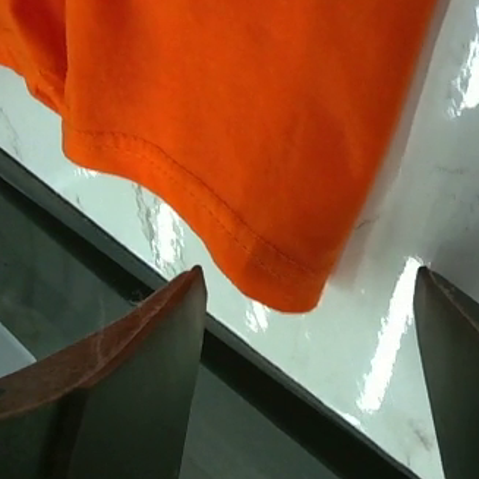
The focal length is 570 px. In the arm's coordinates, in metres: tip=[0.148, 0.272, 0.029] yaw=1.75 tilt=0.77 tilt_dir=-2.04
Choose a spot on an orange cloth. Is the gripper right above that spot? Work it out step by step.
Orange cloth: at (217, 12)
Spot straight below the gripper: (339, 264)
Gap right in the image ≈ -0.038 m
Gap up in the image ≈ 0.064 m
Image right, in the arm's axes = (cos(yaw), sin(yaw)) = (cos(1.75), sin(1.75)) = (-0.178, 0.984)
Image up, in the arm's axes = (-sin(yaw), cos(yaw)) = (-0.984, -0.178)
Move = gap right · image right + gap up · image up = -0.038 · (-0.178, 0.984) + 0.064 · (-0.984, -0.178) = (-0.056, -0.049) m
Goal = tip + move = (0.148, 0.272) + (-0.056, -0.049) = (0.092, 0.223) m
Length of the move = √((-0.056)² + (-0.049)²) = 0.074 m
Lined up (within 0.02 m)? 0.074 ≥ 0.02, so no
